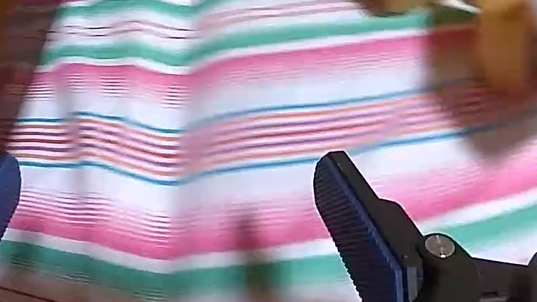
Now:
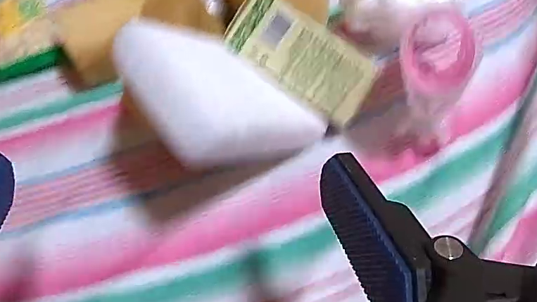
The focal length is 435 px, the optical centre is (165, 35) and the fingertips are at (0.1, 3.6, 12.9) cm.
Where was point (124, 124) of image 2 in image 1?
[435, 58]
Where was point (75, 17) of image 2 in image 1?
out of view
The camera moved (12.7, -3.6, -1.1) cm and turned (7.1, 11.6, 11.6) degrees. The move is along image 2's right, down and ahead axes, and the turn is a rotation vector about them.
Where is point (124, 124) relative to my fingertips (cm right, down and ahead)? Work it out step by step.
Same point in image 1: (435, 58)
Lens distortion: too large to triangulate
Estimated depth ≈ 23.6 cm
Right of the camera = (x - centre x) * depth / focal length = (124 - 165) * 23.6 / 435 = -2.2 cm
Down from the camera = (y - centre y) * depth / focal length = (124 - 35) * 23.6 / 435 = 4.8 cm
From the fingertips = (right, down, depth) - fingertips = (-2.2, 4.8, 23.6) - (0.1, 3.6, 12.9) = (-2.3, 1.2, 10.7) cm
Is that point where the fingertips would close? no
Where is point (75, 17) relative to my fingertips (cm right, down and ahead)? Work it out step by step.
Same point in image 1: out of view, so can't triangulate
Estimated depth ≈ 27.0 cm
Right of the camera = (x - centre x) * depth / focal length = (75 - 165) * 27.0 / 435 = -5.6 cm
Down from the camera = (y - centre y) * depth / focal length = (17 - 35) * 27.0 / 435 = -1.1 cm
From the fingertips = (right, down, depth) - fingertips = (-5.6, -1.1, 27.0) - (0.1, 3.6, 12.9) = (-5.7, -4.7, 14.1) cm
Is that point where the fingertips would close? no
